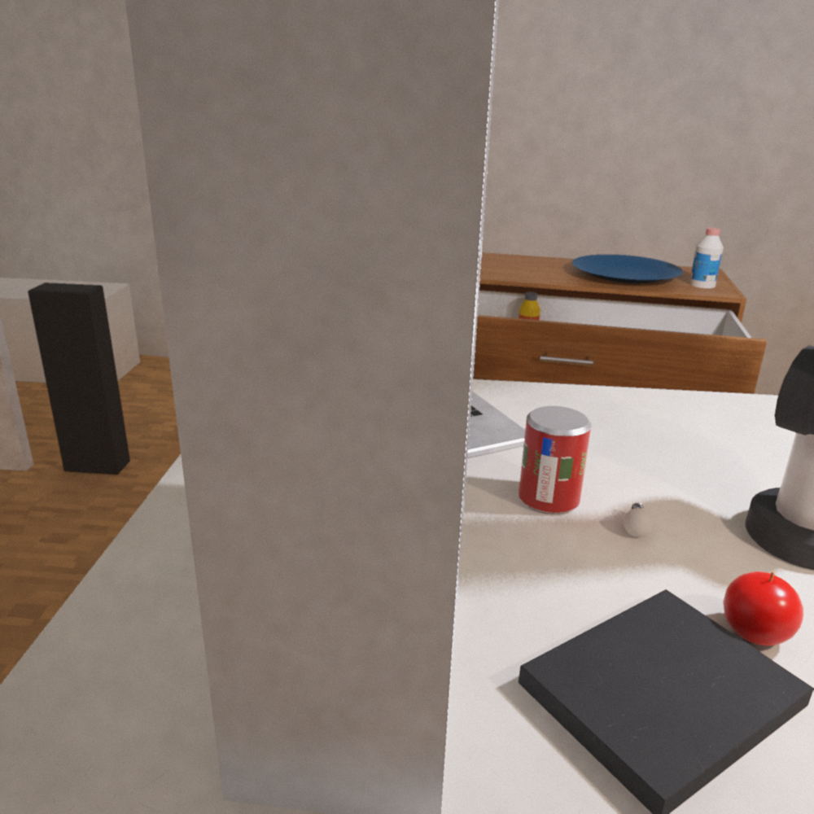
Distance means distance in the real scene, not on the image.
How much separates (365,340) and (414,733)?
0.854 feet

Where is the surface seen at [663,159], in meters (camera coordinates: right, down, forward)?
(0.916, -0.884, 2.540)

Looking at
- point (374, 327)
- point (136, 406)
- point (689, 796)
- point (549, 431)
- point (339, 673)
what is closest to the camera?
point (374, 327)

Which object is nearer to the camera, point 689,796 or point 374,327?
point 374,327

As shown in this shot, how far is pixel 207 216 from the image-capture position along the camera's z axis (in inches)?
12.79

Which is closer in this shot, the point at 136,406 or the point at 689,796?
the point at 689,796

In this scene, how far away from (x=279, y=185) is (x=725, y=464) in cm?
82.1

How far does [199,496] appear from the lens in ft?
1.278

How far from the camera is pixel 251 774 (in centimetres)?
47.9

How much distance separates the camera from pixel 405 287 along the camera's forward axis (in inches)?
12.92

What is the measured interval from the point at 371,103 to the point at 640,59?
2.516 meters

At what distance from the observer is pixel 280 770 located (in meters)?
0.474

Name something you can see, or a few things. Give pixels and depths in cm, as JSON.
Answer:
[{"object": "can", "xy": [553, 459], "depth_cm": 79.8}, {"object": "bulb", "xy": [638, 521], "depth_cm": 77.7}]

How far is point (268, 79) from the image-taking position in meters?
0.298

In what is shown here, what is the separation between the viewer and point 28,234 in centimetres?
317.6

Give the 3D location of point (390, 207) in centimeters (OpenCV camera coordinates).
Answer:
(-0.7, -8.8, 31.4)

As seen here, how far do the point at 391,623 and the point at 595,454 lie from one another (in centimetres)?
62.2

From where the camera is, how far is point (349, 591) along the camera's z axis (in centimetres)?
40.5
